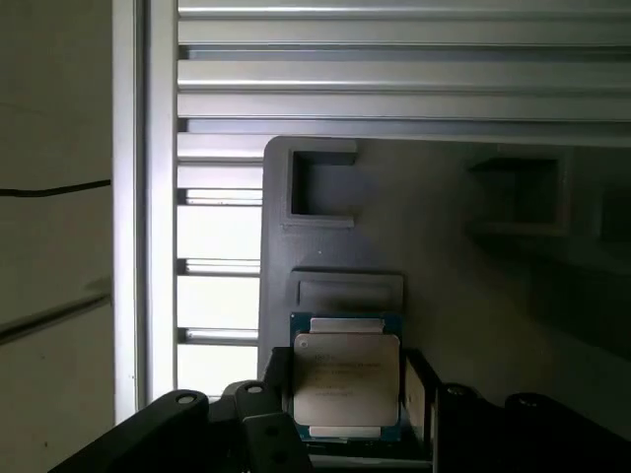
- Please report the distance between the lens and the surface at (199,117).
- The depth is 216 mm.
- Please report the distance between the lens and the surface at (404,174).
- The depth is 206 mm.
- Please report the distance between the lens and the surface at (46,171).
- The depth is 1045 mm.
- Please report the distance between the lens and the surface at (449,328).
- The depth is 209 mm.
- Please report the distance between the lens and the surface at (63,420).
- The depth is 1109 mm.
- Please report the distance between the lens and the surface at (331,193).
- The depth is 208 mm.
